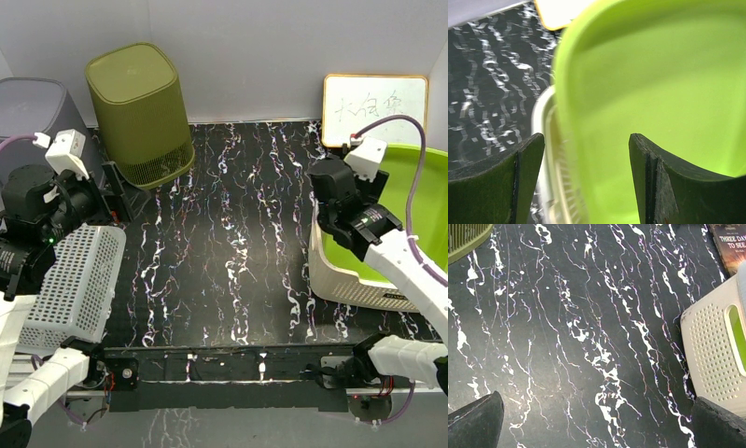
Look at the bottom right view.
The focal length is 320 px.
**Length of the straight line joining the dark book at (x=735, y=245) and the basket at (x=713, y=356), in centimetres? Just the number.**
39.7

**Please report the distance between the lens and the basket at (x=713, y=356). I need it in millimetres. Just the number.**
569

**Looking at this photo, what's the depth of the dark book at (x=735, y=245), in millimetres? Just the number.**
825

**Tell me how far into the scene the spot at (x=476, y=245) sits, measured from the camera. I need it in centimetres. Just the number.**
51.7

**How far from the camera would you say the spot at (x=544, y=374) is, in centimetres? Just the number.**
49.7

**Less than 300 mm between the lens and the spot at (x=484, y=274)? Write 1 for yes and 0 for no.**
0

